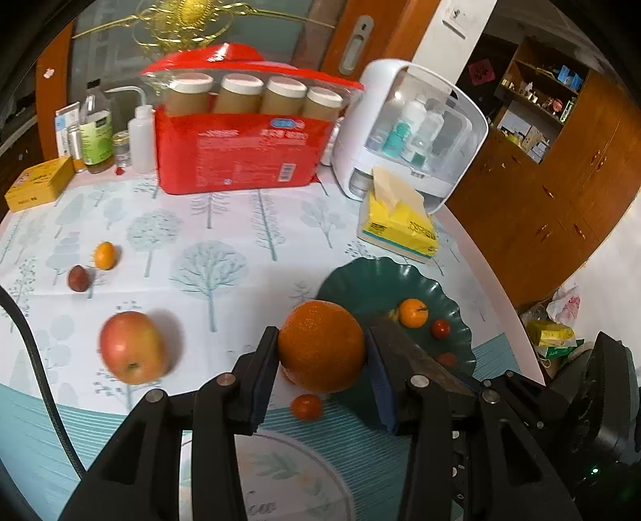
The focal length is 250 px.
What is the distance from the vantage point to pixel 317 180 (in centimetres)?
48.0

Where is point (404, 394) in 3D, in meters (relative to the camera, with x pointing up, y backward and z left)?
(-0.041, -0.072, -0.029)

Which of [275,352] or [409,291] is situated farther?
[409,291]

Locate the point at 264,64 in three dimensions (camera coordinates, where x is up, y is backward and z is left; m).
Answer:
(0.282, -0.241, 0.075)

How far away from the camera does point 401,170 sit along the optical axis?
39.9cm

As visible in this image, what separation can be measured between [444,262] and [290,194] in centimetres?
32.2

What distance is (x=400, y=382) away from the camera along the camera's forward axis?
78 mm

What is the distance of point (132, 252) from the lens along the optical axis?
0.846ft

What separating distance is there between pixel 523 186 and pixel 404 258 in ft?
5.393

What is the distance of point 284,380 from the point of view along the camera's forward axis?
23.2 cm

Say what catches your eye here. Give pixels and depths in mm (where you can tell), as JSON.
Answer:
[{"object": "green plate", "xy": [381, 277], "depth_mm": 342}, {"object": "tablecloth", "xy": [224, 249], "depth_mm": 310}, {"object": "apple", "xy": [134, 347], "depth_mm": 151}, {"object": "little orange fruit", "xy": [105, 255]}, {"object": "small dark red fruit", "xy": [78, 277]}]

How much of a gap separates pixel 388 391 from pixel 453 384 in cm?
7.3

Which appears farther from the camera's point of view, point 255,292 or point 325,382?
point 255,292

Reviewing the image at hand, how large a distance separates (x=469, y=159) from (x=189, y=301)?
55.3 centimetres

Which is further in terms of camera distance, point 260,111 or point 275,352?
point 260,111

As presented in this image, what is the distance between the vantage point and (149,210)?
308 millimetres

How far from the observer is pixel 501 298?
44.8 centimetres

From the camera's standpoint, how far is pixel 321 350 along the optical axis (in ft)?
0.324
